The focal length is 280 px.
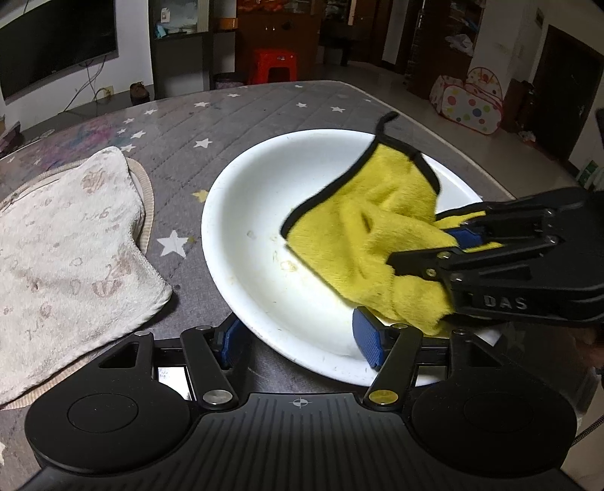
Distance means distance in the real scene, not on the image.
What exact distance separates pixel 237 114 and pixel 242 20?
194.1cm

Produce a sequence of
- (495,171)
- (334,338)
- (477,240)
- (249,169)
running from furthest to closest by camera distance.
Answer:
(495,171), (249,169), (477,240), (334,338)

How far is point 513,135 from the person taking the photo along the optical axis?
2858 mm

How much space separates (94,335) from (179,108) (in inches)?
15.15

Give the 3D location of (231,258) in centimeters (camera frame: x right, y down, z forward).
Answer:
(-3.9, 0.6, 15.8)

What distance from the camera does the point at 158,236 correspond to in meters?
0.205

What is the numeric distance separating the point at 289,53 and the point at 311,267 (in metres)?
2.060

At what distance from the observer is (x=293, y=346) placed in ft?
0.390

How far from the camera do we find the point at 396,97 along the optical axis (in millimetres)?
2782

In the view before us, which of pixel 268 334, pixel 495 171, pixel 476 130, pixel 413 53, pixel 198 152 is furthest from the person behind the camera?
pixel 413 53

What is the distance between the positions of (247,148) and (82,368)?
11.41 inches

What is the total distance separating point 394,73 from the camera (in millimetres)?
3765

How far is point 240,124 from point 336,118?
0.146 m

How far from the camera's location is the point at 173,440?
4.3cm

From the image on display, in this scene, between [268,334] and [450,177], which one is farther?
[450,177]

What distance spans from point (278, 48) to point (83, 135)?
2085 mm

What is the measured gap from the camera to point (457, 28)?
225.5 cm

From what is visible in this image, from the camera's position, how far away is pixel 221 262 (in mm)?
147

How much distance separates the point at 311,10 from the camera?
174.6cm

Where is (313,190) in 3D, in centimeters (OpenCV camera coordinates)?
(1.1, -4.9, 23.9)

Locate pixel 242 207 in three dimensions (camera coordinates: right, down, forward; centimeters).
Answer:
(-4.0, -2.8, 19.6)

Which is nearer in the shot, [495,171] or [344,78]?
[495,171]

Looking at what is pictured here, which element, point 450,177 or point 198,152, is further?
point 198,152
